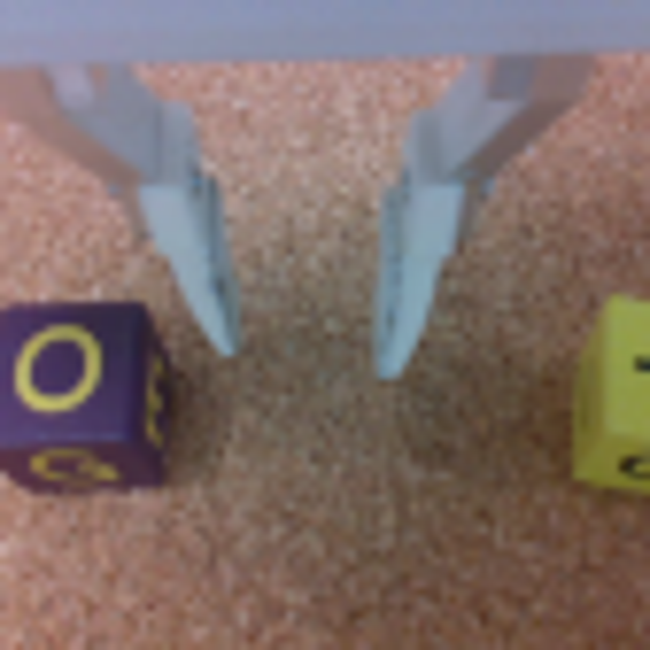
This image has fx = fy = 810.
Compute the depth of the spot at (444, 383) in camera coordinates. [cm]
21.7 centimetres.
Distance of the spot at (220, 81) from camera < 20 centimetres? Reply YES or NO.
NO.
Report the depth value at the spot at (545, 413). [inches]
8.3 inches.
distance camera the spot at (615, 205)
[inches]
9.5 inches.
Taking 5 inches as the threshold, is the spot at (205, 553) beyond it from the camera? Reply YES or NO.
YES.
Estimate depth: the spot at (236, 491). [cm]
20.4 centimetres.
